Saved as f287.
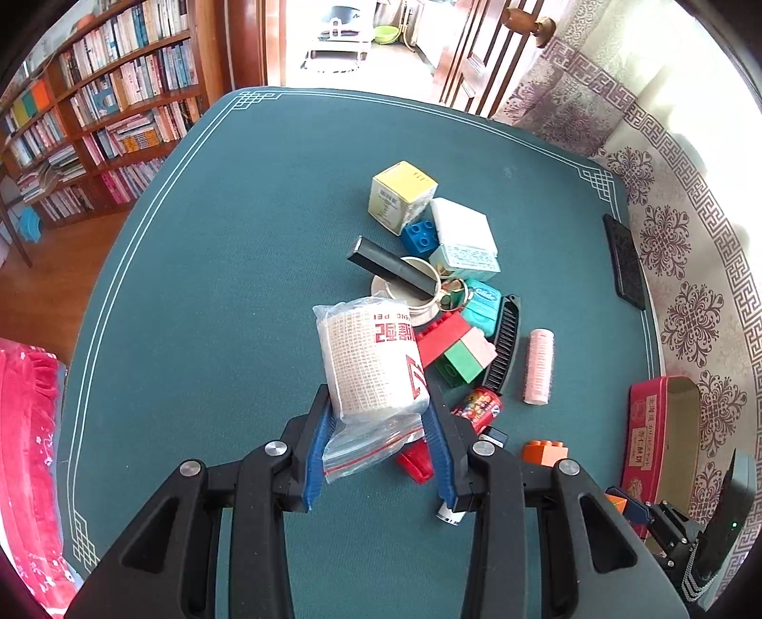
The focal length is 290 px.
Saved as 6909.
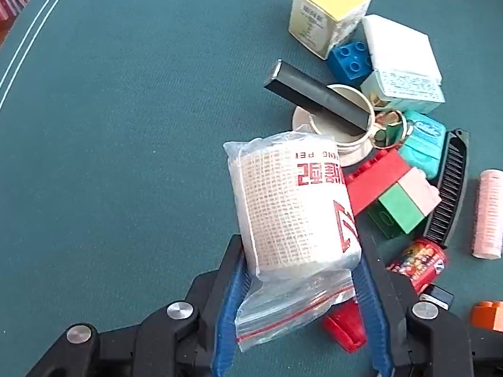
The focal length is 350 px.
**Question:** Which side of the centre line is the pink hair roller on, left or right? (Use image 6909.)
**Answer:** right

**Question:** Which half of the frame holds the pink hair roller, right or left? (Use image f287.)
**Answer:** right

